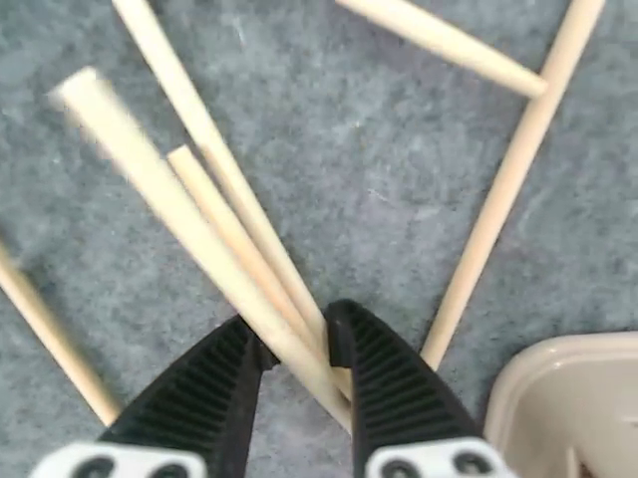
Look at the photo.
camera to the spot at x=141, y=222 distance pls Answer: 4.2 in.
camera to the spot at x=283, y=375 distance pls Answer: 5.0 in.
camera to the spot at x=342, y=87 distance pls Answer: 3.7 in.
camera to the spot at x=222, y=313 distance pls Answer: 4.6 in.
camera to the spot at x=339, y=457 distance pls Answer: 5.5 in.
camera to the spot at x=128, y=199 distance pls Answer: 4.1 in.
